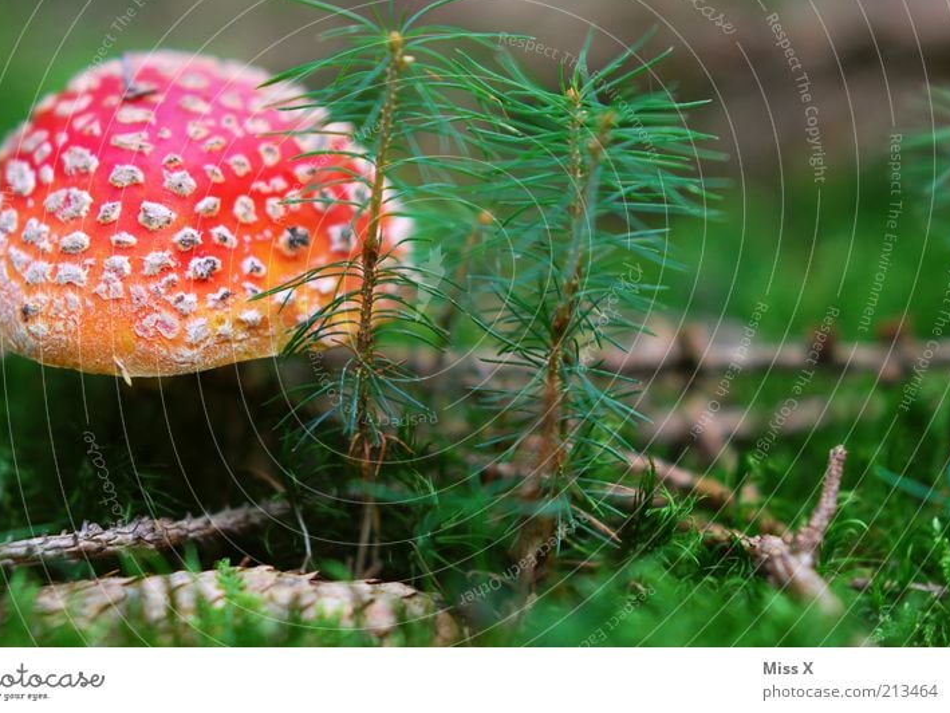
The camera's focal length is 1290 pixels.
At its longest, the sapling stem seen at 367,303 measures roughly nine centimetres.
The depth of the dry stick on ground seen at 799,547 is twenty-one centimetres.
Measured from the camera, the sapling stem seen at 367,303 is twenty-one centimetres away.
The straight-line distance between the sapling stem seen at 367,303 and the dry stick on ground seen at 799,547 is eight centimetres.
